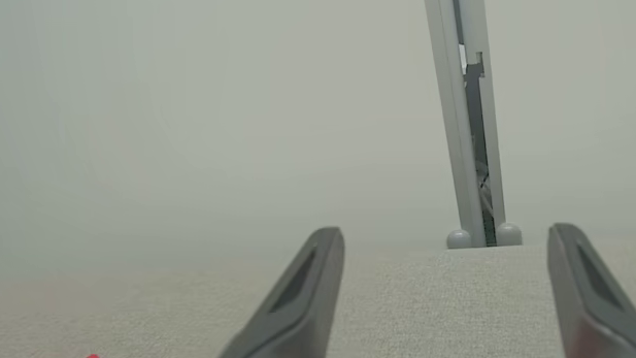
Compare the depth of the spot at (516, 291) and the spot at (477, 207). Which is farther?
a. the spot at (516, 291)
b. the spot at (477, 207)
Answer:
b. the spot at (477, 207)
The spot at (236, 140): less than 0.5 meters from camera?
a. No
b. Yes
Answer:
a. No
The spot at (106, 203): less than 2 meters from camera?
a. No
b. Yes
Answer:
b. Yes
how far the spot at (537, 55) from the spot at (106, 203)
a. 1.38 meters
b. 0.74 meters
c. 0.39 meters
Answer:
b. 0.74 meters
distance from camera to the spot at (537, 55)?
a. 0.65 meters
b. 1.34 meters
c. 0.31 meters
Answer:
a. 0.65 meters
